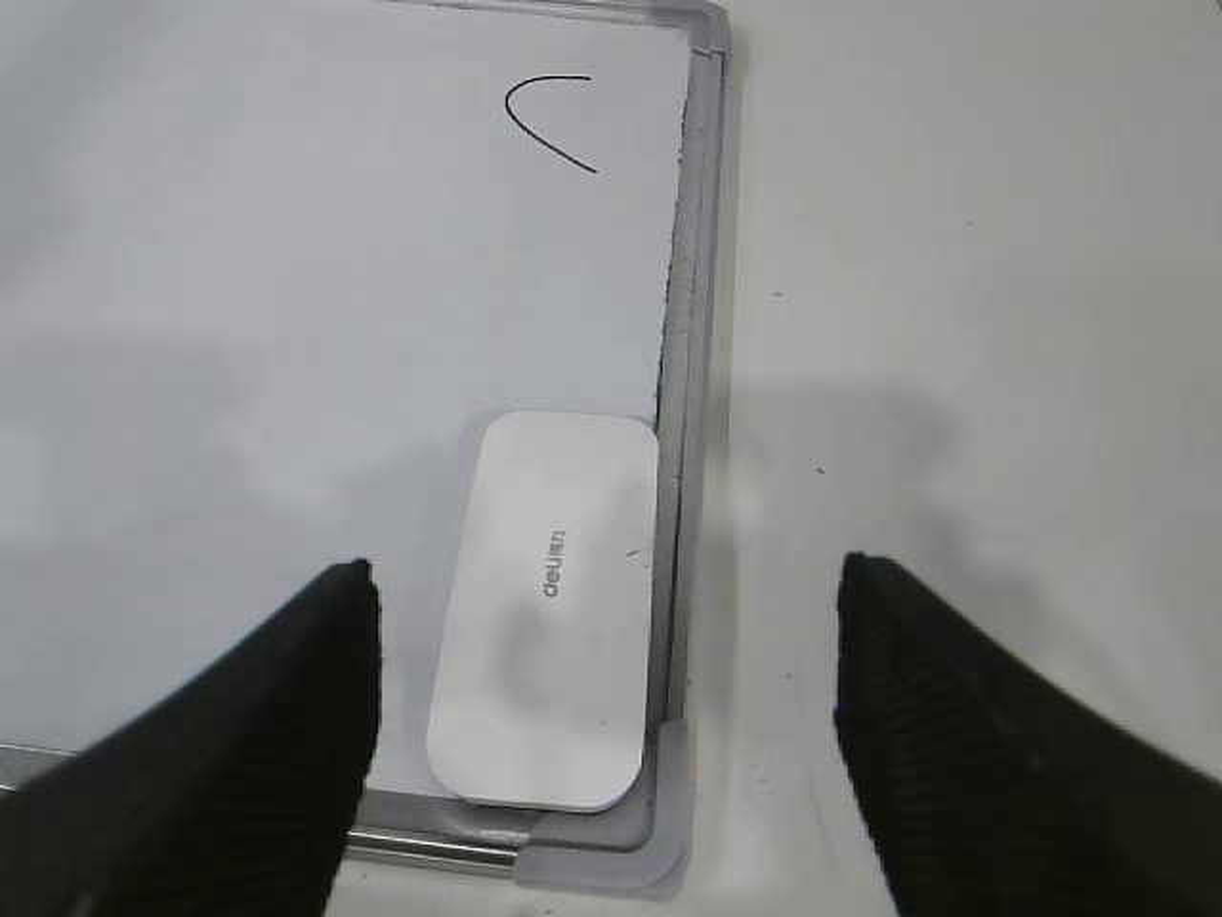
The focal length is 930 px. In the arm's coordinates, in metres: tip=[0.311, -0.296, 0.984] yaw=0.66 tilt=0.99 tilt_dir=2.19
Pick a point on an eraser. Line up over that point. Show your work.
Eraser: pixel (545, 606)
Where the gripper would land: (565, 836)
Offset right in the picture ≈ -0.007 m
Offset up in the picture ≈ 0.059 m
Picture right, in the arm's axes = (cos(yaw), sin(yaw)) = (cos(0.66), sin(0.66)) = (0.790, 0.613)
Picture up, in the arm's axes = (-sin(yaw), cos(yaw)) = (-0.613, 0.790)
Move = offset right × picture right + offset up × picture up = -0.007 × (0.790, 0.613) + 0.059 × (-0.613, 0.790) = (-0.042, 0.042) m
Goal = tip + move = (0.311, -0.296) + (-0.042, 0.042) = (0.269, -0.254) m
Distance to move = √((-0.042)² + 0.042²) = 0.059 m
Lined up to begin with (within 0.02 m)? 0.059 ≥ 0.02, so no
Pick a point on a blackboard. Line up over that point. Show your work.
Blackboard: pixel (692, 285)
Where the gripper would land: (565, 836)
Offset right in the picture ≈ 0.054 m
Offset up in the picture ≈ 0.223 m
Picture right, in the arm's axes = (cos(yaw), sin(yaw)) = (cos(0.66), sin(0.66)) = (0.790, 0.613)
Picture up, in the arm's axes = (-sin(yaw), cos(yaw)) = (-0.613, 0.790)
Move = offset right × picture right + offset up × picture up = 0.054 × (0.790, 0.613) + 0.223 × (-0.613, 0.790) = (-0.094, 0.209) m
Goal = tip + move = (0.311, -0.296) + (-0.094, 0.209) = (0.217, -0.087) m
Distance to move = √((-0.094)² + 0.209²) = 0.229 m
Lined up to begin with (within 0.02 m)? 0.229 ≥ 0.02, so no
